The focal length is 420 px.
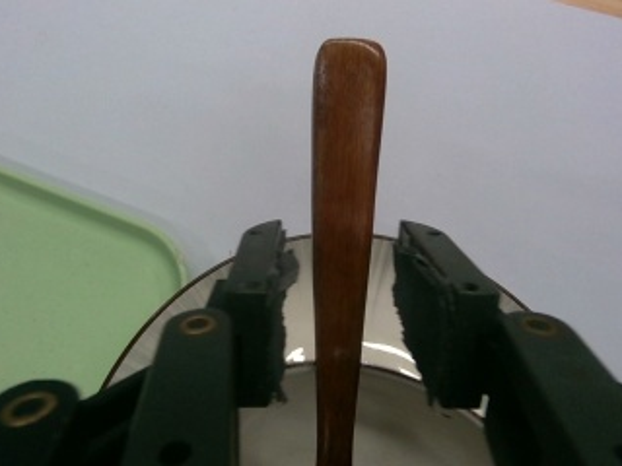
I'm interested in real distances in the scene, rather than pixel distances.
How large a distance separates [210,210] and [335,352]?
0.137 meters

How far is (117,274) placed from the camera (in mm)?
185

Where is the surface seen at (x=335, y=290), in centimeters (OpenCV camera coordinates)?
(0.5, 1.1, 8.1)

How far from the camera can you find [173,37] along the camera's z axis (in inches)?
9.76

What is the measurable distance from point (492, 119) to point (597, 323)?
11.6 cm

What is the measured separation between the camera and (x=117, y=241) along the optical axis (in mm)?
191

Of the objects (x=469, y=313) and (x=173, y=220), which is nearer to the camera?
(x=469, y=313)

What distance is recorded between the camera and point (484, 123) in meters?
0.233

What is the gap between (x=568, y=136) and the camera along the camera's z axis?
0.232m

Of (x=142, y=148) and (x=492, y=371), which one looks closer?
(x=492, y=371)

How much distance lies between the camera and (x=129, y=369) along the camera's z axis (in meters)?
0.141

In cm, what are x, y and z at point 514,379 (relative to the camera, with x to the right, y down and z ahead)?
(3.0, 2.2, 6.3)

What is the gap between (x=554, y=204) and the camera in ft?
0.704

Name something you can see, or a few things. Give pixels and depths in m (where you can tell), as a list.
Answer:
- brown wooden handle (345,195): 0.080 m
- white bowl (158,334)

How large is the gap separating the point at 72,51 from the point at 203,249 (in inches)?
5.91

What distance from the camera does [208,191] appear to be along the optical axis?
0.208 m

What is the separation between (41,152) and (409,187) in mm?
188

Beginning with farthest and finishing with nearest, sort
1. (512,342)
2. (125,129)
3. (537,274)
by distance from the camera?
(125,129) → (537,274) → (512,342)
